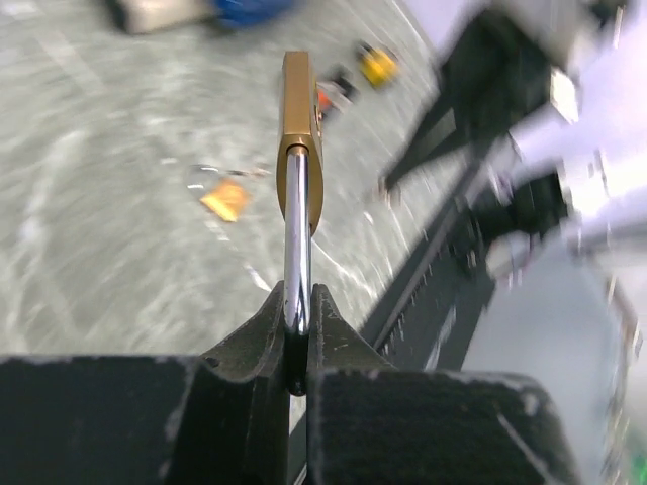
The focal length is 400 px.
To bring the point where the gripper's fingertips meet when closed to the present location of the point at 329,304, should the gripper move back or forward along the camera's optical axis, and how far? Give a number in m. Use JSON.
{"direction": "back", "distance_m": 0.030}

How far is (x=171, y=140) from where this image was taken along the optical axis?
363mm

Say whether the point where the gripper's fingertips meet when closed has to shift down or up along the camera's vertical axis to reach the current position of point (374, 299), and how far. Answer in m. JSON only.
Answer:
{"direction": "down", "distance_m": 0.046}

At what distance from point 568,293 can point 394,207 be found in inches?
19.33

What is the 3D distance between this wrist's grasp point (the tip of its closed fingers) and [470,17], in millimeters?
185

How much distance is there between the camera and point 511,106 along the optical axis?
8.97 inches

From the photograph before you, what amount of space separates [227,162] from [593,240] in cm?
78.5

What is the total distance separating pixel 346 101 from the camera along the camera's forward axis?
0.530 m

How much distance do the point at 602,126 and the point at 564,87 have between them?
24.88 inches

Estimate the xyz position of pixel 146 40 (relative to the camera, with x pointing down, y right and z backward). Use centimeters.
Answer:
(-19.6, -16.9, -37.5)

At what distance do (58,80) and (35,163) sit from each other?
7.7cm

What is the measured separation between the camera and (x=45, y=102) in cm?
30.7

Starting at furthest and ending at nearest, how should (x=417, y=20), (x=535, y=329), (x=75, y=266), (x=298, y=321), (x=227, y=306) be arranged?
(x=417, y=20)
(x=535, y=329)
(x=227, y=306)
(x=75, y=266)
(x=298, y=321)

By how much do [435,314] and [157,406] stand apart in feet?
1.686

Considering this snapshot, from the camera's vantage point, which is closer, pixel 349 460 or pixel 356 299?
pixel 349 460

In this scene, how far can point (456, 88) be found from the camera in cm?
24.1

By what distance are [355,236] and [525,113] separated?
0.846ft

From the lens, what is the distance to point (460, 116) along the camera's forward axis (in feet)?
0.824

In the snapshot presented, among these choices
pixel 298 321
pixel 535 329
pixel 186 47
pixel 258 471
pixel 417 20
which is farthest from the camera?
pixel 417 20

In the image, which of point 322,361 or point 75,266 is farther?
point 75,266

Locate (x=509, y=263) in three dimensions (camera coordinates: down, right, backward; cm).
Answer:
(3.1, 31.5, -66.4)

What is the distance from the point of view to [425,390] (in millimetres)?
33

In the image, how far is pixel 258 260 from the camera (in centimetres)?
38.3

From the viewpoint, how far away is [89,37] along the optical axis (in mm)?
343

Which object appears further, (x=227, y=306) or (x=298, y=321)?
(x=227, y=306)

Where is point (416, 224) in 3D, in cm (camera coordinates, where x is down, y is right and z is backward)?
(-2.8, 12.9, -54.7)

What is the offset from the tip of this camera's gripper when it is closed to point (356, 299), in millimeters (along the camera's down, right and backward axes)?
(43, 44, -295)
